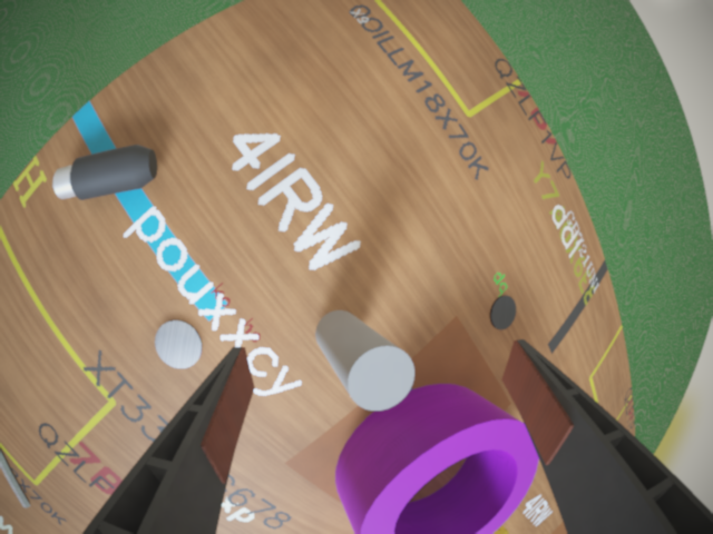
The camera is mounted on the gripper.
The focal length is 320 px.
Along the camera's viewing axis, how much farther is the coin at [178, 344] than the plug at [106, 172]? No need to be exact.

Approximately 29 mm.

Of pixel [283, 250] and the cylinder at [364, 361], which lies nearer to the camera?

The cylinder at [364, 361] sits closer.

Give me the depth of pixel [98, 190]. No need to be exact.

101 mm from the camera.

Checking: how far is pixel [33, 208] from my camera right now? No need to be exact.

Around 100 mm.

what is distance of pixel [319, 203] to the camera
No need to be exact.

145 mm from the camera.

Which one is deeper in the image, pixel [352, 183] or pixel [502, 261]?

Pixel [502, 261] is the more distant one.

